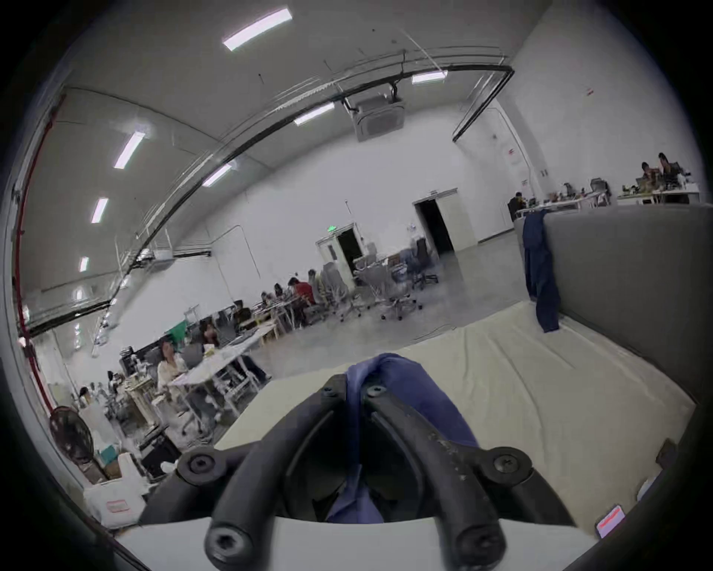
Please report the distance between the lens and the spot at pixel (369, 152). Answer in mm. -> Roughly 6389 millimetres.
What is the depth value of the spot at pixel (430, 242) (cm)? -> Roughly 707.8 centimetres.
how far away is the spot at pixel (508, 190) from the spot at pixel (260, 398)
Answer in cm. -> About 885.1 centimetres.
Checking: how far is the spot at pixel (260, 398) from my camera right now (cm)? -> Somewhere near 125.1 centimetres.
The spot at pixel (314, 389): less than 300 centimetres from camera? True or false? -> true
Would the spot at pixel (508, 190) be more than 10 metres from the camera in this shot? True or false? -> false
